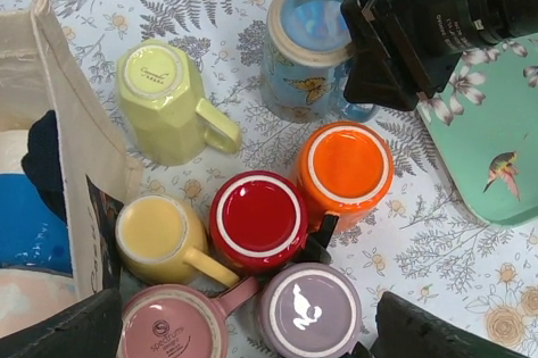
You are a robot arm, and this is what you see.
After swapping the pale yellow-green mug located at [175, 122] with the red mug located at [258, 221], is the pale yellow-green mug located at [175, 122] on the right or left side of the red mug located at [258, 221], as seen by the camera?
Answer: right
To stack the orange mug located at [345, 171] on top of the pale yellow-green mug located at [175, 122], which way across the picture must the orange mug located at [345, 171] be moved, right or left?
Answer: left
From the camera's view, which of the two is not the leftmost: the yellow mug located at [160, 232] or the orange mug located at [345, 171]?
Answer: the orange mug
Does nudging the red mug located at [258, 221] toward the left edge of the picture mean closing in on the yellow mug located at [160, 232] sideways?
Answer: yes
